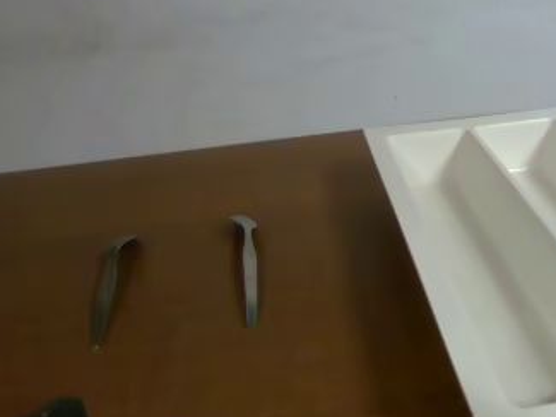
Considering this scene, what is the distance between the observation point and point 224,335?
36.4cm

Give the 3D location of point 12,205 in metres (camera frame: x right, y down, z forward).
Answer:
(-0.247, -0.002, 0.565)

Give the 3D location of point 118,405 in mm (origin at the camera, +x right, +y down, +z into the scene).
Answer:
(-89, 113, 327)

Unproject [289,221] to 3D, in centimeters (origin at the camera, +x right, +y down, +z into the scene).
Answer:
(1.2, 1.1, 47.0)

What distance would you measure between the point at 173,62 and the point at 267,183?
0.165 m

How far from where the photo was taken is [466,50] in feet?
1.910

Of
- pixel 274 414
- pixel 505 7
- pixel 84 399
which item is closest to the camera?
pixel 274 414

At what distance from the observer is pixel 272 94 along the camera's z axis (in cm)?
60.3

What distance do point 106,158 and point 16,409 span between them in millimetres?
340

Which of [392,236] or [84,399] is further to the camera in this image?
[392,236]

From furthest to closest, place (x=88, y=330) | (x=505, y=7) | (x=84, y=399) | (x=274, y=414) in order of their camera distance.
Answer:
(x=505, y=7) > (x=88, y=330) > (x=84, y=399) > (x=274, y=414)

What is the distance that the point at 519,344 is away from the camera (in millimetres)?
318

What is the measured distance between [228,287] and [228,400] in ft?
0.338

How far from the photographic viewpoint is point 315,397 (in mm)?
308

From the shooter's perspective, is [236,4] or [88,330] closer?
[88,330]

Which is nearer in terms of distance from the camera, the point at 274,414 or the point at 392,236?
the point at 274,414

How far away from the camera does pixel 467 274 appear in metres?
0.382

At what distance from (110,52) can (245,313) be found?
1.100 feet

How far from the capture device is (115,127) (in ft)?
2.023

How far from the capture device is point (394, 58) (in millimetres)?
587

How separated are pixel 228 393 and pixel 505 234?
223 millimetres

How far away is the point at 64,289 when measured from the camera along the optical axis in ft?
1.425
